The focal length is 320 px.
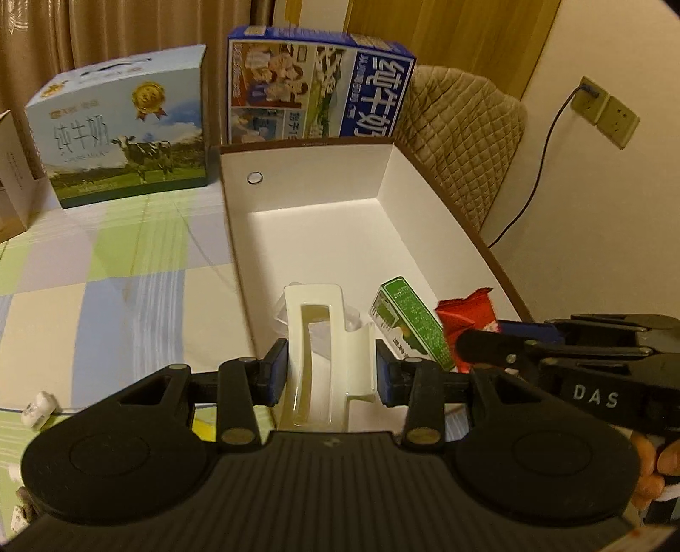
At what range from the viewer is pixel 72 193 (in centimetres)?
35.8

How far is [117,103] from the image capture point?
29.0cm

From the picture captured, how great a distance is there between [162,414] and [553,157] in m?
0.842

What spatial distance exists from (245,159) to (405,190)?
0.219 metres

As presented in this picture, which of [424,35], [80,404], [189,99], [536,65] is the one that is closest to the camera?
[80,404]

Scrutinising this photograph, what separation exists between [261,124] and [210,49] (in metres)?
0.889

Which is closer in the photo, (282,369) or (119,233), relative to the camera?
(282,369)

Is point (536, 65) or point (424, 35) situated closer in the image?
point (424, 35)

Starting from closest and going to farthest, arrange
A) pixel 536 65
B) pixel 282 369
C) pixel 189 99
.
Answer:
pixel 282 369
pixel 189 99
pixel 536 65

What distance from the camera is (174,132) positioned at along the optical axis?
36.2cm

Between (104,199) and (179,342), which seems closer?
(179,342)

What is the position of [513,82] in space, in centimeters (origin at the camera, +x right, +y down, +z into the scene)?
(43.0, -47.0, 58.4)

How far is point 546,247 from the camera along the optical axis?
2.245ft

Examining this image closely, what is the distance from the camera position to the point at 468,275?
34.0 cm

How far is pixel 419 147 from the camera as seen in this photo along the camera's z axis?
0.595 m

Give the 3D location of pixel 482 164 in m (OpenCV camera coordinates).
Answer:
(0.350, -0.271, 0.689)

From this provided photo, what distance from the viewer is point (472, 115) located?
1.908 feet

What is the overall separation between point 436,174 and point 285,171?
41.3 centimetres

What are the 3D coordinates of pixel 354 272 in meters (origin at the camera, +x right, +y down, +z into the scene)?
(0.019, -0.004, 0.409)

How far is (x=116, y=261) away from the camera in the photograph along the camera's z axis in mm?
345

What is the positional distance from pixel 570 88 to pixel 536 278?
504 millimetres

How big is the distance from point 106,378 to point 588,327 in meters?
0.430

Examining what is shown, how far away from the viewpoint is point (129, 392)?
0.229ft
